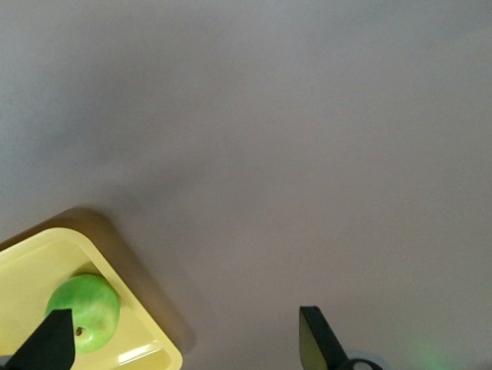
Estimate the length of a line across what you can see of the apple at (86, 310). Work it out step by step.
Actual size ≈ 8.2 cm
Opposite edges: (63, 282), (110, 339)
Size in the image = √((110 − 63)² + (339 − 282)²) = 74 px
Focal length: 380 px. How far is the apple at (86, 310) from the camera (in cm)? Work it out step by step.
Distance from the camera = focal length × actual size / size in the image = 380 × 8.2 / 74 = 42.1 cm
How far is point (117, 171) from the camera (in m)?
0.406
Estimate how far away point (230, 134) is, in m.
0.392
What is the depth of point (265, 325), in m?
0.518
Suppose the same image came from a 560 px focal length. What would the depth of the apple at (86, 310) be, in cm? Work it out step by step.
Distance from the camera = focal length × actual size / size in the image = 560 × 8.2 / 74 = 62.1 cm
